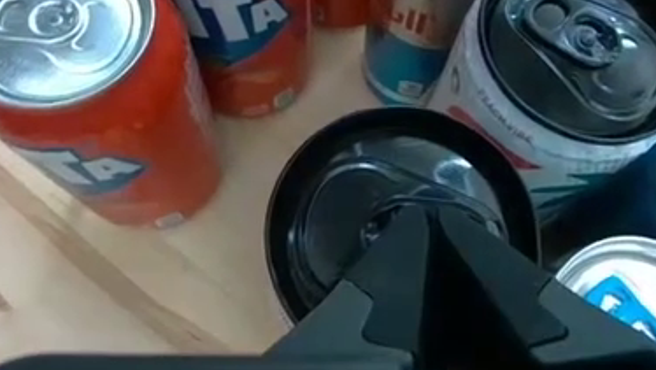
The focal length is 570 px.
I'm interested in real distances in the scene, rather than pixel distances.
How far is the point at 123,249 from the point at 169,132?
0.14m

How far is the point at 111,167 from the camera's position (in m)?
0.18

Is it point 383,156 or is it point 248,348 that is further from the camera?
point 248,348

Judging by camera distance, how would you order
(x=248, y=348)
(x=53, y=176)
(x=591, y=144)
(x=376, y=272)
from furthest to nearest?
(x=248, y=348) → (x=53, y=176) → (x=591, y=144) → (x=376, y=272)

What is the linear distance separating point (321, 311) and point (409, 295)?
1.1 centimetres

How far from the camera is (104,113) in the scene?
0.16 meters

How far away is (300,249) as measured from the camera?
0.417 feet

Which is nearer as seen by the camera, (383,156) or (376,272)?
(376,272)

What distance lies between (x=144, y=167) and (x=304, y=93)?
0.11m

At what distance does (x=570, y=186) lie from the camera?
138 millimetres

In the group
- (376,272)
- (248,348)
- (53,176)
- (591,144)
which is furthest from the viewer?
(248,348)

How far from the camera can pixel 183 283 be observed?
304mm

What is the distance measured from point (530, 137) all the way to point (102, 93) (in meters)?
0.11

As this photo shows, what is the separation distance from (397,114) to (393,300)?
2.66 inches

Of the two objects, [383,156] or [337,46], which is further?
[337,46]

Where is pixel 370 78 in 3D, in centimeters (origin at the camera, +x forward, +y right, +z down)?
(28.0, 2.2, -5.4)

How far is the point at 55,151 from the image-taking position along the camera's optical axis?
0.17 m

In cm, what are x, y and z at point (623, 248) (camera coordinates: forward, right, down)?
(13.2, 7.1, 1.5)

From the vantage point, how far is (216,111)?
280 mm

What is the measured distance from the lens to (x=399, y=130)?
0.13 m

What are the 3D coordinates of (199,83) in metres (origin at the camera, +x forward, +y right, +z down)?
(0.198, -0.044, -0.035)

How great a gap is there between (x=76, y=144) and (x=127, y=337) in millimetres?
160

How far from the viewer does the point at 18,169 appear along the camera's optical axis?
0.32 m
